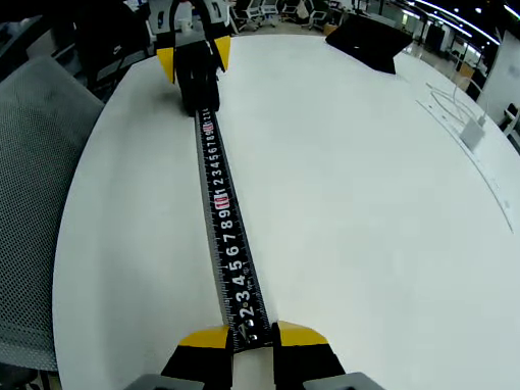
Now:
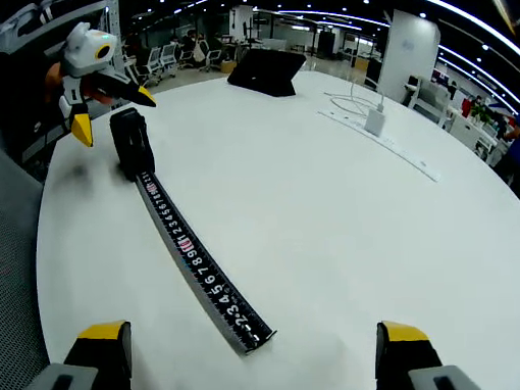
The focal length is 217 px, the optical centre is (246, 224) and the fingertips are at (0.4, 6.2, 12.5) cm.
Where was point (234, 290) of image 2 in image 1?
[253, 274]
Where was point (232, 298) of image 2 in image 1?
[248, 283]
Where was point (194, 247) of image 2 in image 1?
[229, 207]
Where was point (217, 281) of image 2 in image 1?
[239, 256]
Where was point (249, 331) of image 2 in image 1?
[249, 329]
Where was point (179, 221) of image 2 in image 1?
[225, 171]
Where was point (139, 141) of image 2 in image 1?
[202, 76]
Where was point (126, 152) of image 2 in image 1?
[189, 86]
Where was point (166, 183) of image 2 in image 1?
[232, 128]
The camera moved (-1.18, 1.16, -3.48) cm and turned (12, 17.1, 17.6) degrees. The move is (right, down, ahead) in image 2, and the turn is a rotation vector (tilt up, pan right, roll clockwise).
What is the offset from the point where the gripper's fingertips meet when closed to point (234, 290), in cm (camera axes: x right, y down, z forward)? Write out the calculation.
In image 1: (253, 274)
Lens distortion: small
With the camera's turn undone = (253, 274) rotated by (-12, -17.1, -17.6) degrees = (210, 332)
Disparity in y = 332 - 290 = 42 px
Pixels from centre = 332 - 224 = 108 px
Depth = (focal length * move down - pixels from centre * move ahead) / disparity = (217 * 1.16 - 108 * (-3.48)) / 42 = (251.72 - (-375.84)) / 42 = 627.56 / 42 = 14.9 cm
Right of the camera ≈ -0.9 cm
Down from the camera ≈ 4.7 cm
From the fingertips = (right, down, depth) - fingertips = (-0.9, 4.7, 14.9) - (0.4, 6.2, 12.5) = (-1.3, -1.5, 2.4) cm
Between the fingers? no
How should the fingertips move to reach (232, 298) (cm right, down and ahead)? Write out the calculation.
In image 1: (248, 283)
Lens distortion: small
With the camera's turn undone = (248, 283) rotated by (-12, -17.1, -17.6) degrees = (208, 345)
Disparity in y = 345 - 298 = 47 px
Pixels from centre = 345 - 224 = 121 px
Depth = (focal length * move down - pixels from centre * move ahead) / disparity = (217 * 1.16 - 121 * (-3.48)) / 47 = (251.72 - (-421.08)) / 47 = 672.8 / 47 = 14.3 cm
Right of the camera ≈ -1.0 cm
Down from the camera ≈ 5.1 cm
From the fingertips = (right, down, depth) - fingertips = (-1.0, 5.1, 14.3) - (0.4, 6.2, 12.5) = (-1.4, -1.1, 1.8) cm
Between the fingers? no
